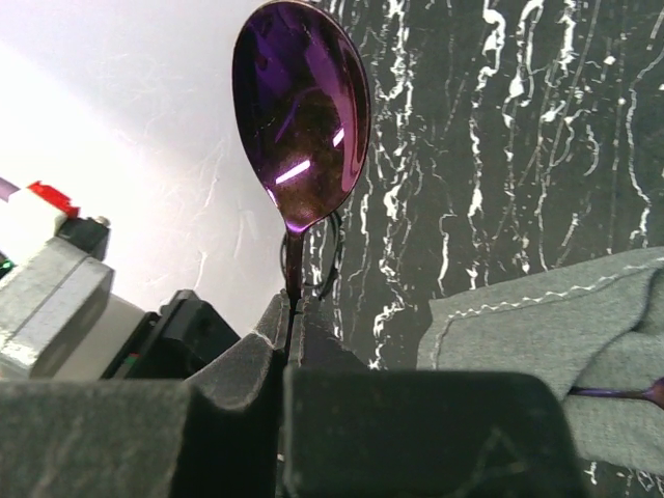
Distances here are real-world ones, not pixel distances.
- spatial distance pixel (x=278, y=55) to pixel (x=282, y=233): 65.4 cm.
- distance from camera to pixel (x=118, y=161): 62.6 cm.
- straight-line distance pixel (x=526, y=75) to pixel (x=602, y=169): 11.8 cm.
- closer: pixel (x=278, y=55) or pixel (x=282, y=233): Pixel (x=278, y=55).
- depth reading for pixel (x=26, y=276): 13.7 cm.
- additional distance pixel (x=526, y=75) beyond pixel (x=602, y=169): 6.1 cm.
- pixel (x=272, y=465) distance from viewpoint: 6.2 cm.
